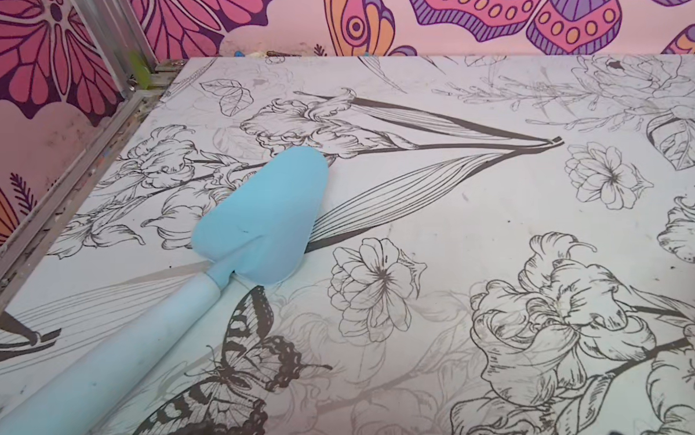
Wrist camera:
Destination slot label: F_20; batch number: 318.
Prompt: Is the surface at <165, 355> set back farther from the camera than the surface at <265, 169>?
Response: no

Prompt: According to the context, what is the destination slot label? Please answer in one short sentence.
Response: The destination slot label is F_20.

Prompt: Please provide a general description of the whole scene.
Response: A pale-blue tool with a broad, rounded head and a long handle lies across a white surface printed with dark line drawings of flowers and a butterfly. Behind the surface is a pink backdrop with a bold, colourful pattern, and a metal frame runs along the left side.

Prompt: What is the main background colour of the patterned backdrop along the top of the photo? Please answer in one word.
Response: Pink

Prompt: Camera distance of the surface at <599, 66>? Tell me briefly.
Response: Around 33.5 centimetres.

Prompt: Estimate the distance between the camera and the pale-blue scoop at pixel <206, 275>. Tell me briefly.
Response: The depth is 21.9 centimetres.

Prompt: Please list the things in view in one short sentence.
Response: In view are a pale-blue scoop-like tool, a white surface with printed flowers and a butterfly, a metal frame and a patterned pink backdrop.

